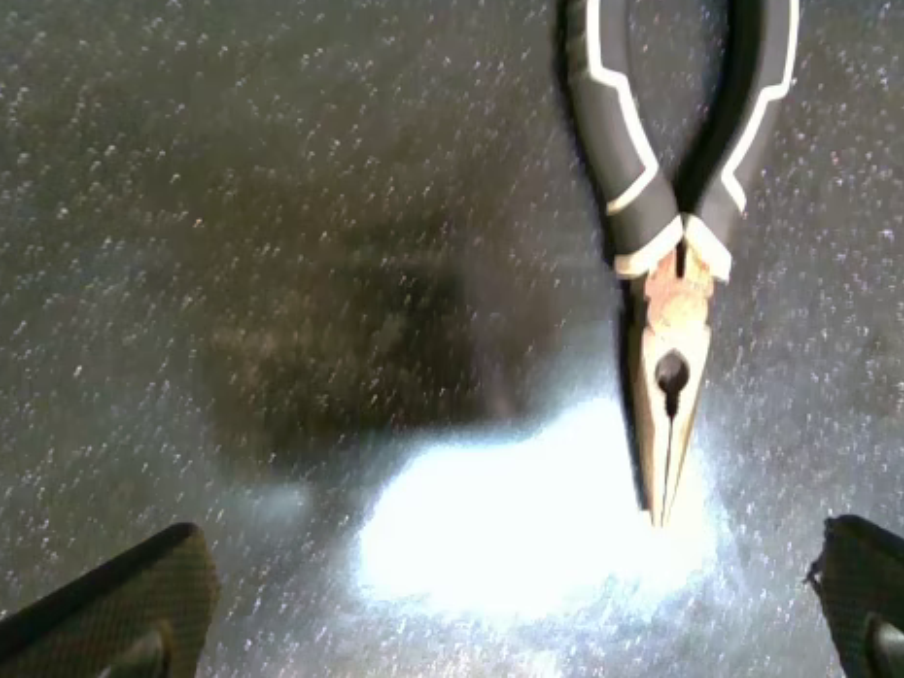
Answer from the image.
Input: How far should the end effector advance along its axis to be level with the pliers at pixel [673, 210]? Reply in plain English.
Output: The forward distance from the fingertips along the gripper's pointing direction to the pliers at pixel [673, 210] is 83 millimeters.
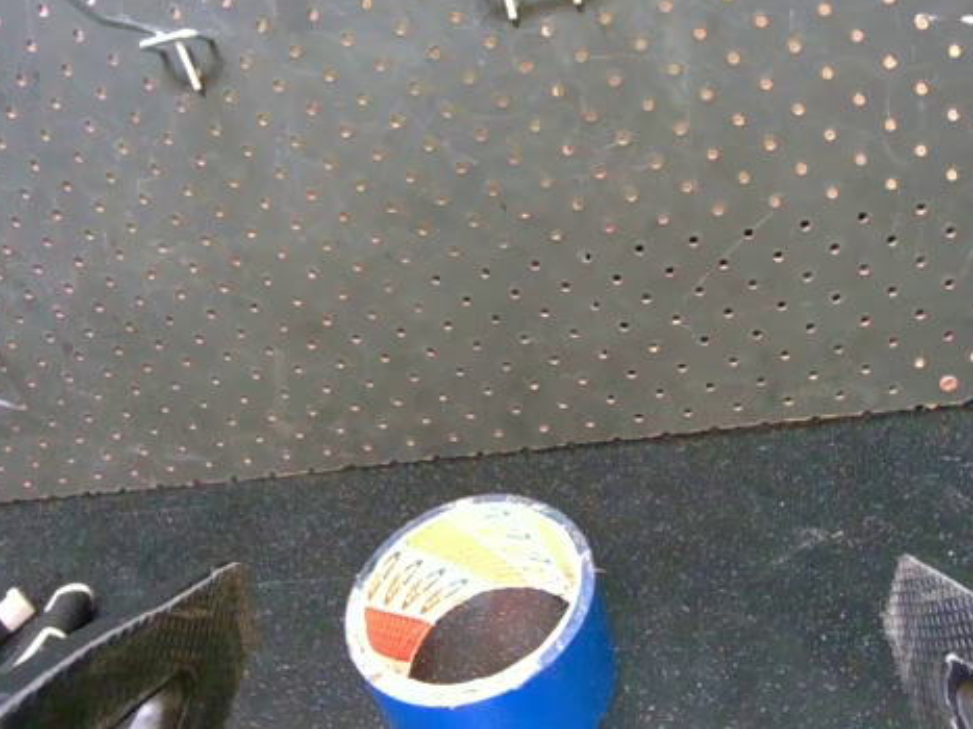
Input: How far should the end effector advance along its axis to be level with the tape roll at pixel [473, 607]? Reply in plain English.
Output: The forward distance from the fingertips along the gripper's pointing direction to the tape roll at pixel [473, 607] is 133 millimeters.
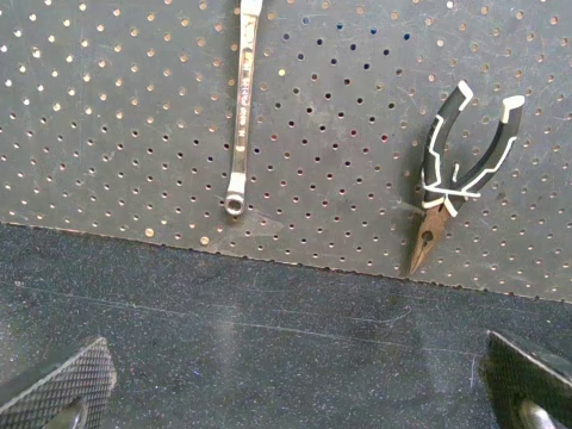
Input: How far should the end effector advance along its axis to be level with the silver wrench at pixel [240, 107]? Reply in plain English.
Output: The forward distance from the fingertips along the gripper's pointing direction to the silver wrench at pixel [240, 107] is 241 millimeters.
